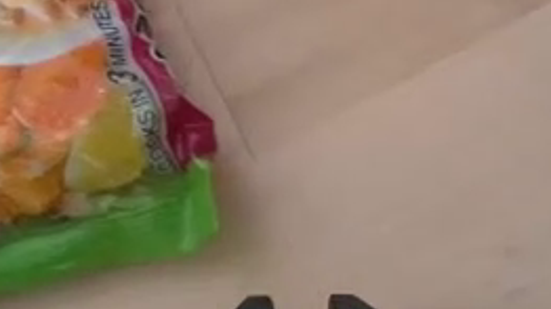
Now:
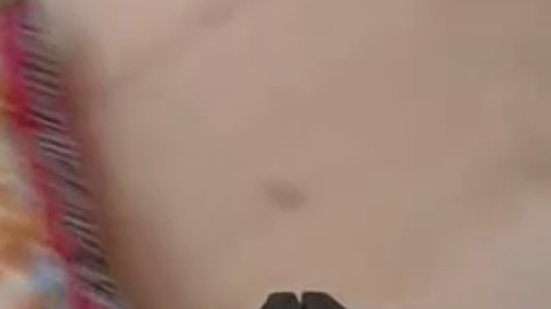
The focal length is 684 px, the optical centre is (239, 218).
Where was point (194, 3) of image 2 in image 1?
out of view
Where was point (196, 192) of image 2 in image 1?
out of view
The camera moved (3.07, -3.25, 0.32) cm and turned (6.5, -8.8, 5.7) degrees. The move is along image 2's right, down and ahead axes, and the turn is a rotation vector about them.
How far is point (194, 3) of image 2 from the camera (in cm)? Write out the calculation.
Same point in image 1: out of view, so can't triangulate
Depth by eye ≈ 18.0 cm
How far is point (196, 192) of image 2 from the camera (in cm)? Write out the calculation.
Same point in image 1: out of view, so can't triangulate
Depth by eye ≈ 16.1 cm
